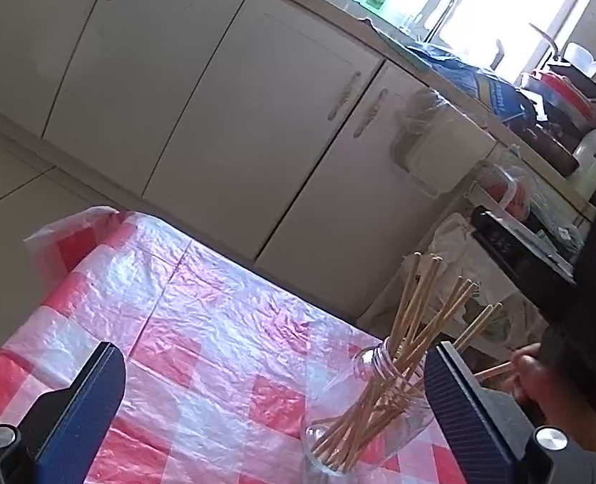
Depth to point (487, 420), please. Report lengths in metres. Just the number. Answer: 0.09
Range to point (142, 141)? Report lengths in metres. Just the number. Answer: 1.13
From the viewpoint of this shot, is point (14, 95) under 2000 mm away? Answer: yes
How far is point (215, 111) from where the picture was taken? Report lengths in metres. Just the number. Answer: 1.08
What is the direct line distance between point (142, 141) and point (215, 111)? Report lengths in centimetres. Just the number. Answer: 23
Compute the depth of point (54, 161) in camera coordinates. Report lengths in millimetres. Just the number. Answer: 1170
